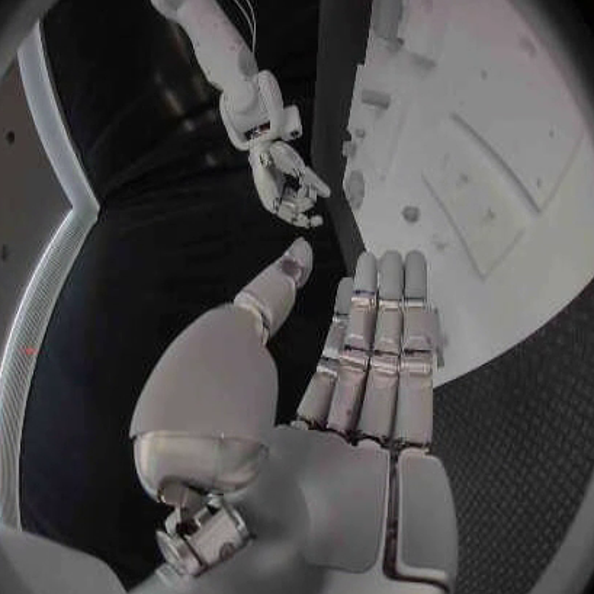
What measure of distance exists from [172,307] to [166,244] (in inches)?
16.13

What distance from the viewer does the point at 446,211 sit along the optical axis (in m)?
0.16

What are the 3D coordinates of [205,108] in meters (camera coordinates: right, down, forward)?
(-0.584, -1.018, 1.009)

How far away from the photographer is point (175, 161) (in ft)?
4.02

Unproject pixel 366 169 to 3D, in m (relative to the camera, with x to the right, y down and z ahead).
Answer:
(0.126, -0.184, 0.319)

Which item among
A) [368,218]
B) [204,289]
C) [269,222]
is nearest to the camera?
[368,218]

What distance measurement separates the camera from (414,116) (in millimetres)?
174

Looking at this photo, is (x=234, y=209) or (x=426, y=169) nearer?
(x=426, y=169)

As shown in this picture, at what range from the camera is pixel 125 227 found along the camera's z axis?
1.10 metres

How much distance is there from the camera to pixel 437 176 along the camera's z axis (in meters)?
0.16

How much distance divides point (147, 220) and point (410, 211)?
1.56 m

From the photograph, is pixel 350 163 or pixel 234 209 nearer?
pixel 350 163

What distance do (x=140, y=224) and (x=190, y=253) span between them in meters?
0.62

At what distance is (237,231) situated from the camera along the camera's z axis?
3.396 feet

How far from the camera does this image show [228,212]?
3.685 ft

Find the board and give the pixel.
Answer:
(514,183)

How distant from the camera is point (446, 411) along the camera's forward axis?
172mm

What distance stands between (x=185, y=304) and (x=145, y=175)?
1.19 metres
